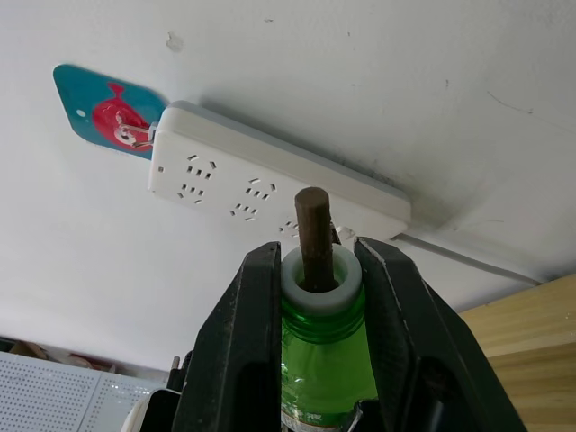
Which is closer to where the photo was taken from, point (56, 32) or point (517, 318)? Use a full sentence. Point (56, 32) and point (517, 318) differ in depth, and the closer of them is point (56, 32).
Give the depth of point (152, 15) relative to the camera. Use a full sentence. Point (152, 15) is at a depth of 163 mm.
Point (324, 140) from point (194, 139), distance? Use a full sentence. Point (194, 139) lies at a distance from point (324, 140) of about 79 mm.
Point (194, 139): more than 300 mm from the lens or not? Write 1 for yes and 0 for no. 0
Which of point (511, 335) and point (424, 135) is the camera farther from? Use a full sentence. Depth comparison of point (511, 335) and point (424, 135): the farther is point (511, 335).
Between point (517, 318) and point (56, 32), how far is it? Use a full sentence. Measured point to point, point (56, 32) and point (517, 318) are 420 mm apart.
